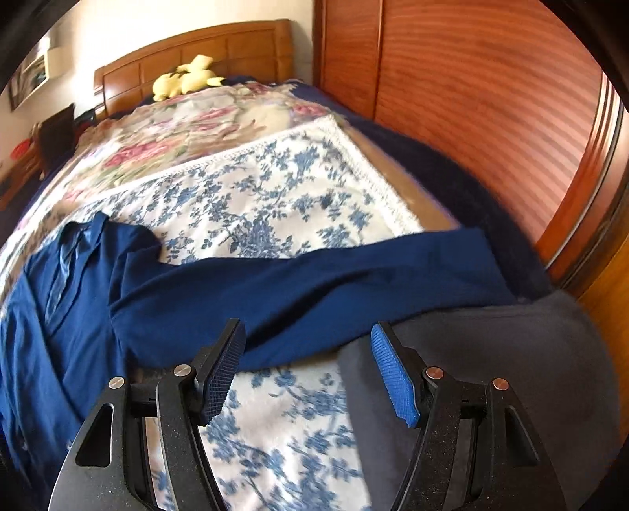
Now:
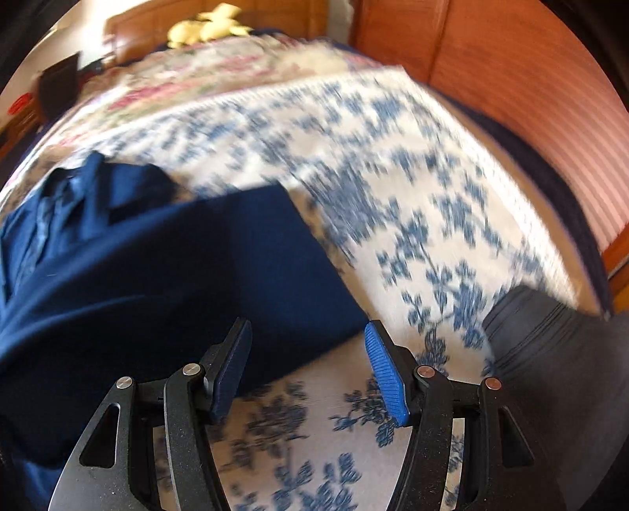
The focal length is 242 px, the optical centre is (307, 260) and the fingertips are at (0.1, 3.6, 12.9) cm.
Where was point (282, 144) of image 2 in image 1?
[223, 203]
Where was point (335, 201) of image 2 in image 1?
[249, 243]
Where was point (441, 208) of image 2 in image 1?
[324, 236]
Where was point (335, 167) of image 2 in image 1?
[251, 219]
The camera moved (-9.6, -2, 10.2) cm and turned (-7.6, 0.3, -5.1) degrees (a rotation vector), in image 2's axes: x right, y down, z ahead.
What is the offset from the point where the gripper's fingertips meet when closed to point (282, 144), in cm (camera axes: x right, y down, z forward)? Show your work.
Same point in image 1: (223, 203)
Lens distortion: too large to triangulate
Estimated depth ≈ 24.4 cm
Right of the camera ≈ -2.7 cm
Down from the camera ≈ -12.8 cm
From the fingertips = (right, down, depth) − fingertips = (-2.7, -12.8, 24.4) − (0.1, 3.6, 12.9) = (-2.8, -16.4, 11.5) cm
Would the fingertips close on that exact spot? no
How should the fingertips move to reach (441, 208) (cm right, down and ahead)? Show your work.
Same point in image 1: (324, 236)
Lens distortion: too large to triangulate
Estimated depth ≈ 18.9 cm
Right of the camera ≈ 12.0 cm
Down from the camera ≈ -4.7 cm
From the fingertips = (right, down, depth) − fingertips = (12.0, -4.7, 18.9) − (0.1, 3.6, 12.9) = (11.9, -8.3, 6.0) cm
Would the fingertips close on that exact spot? no
